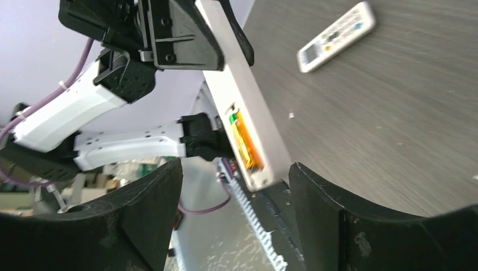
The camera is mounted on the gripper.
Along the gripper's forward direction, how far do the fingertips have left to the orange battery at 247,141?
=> approx. 1.9cm
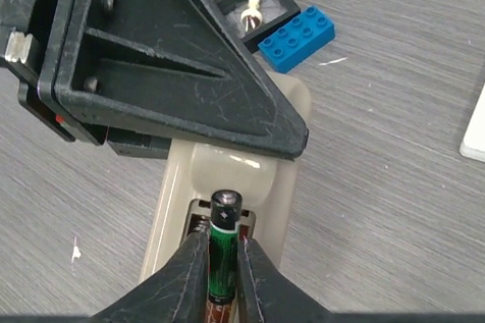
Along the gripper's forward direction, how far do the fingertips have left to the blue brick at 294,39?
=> approx. 28.0cm
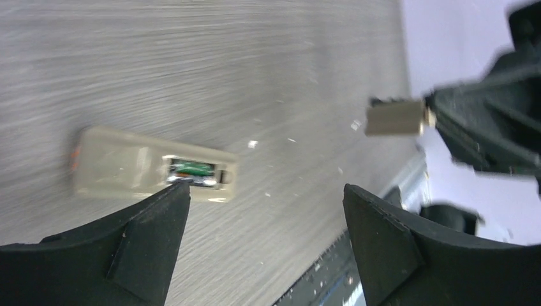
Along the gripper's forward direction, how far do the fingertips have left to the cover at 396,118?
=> approx. 5.3cm
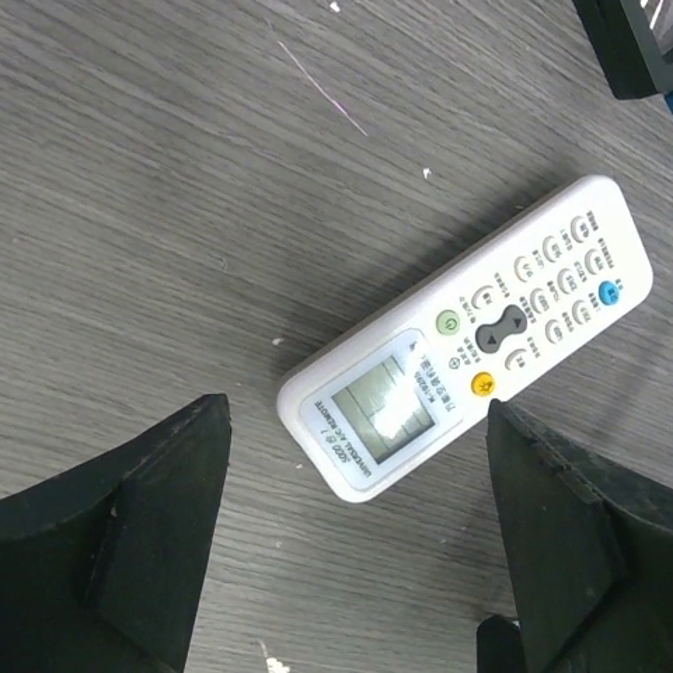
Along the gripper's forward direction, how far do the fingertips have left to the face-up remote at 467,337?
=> approx. 4.1cm
